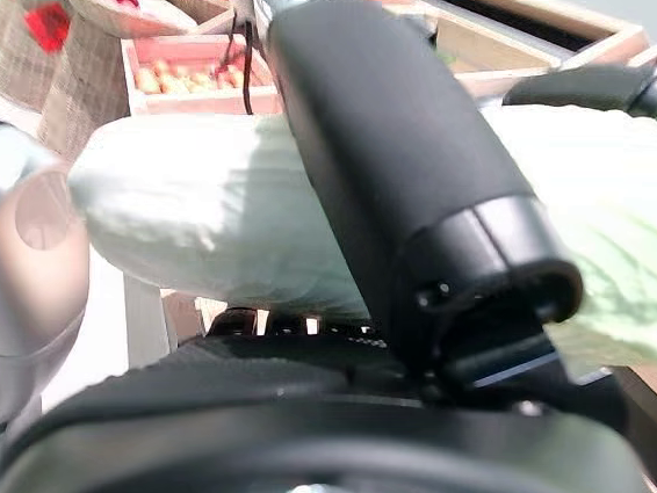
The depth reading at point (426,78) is 3 in.
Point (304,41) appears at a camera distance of 3 in.
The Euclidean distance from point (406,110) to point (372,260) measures 1 in.
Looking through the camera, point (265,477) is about 2 in away.
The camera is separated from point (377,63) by 3 in.
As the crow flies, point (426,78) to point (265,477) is 3 in.
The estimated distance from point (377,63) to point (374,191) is 1 in.
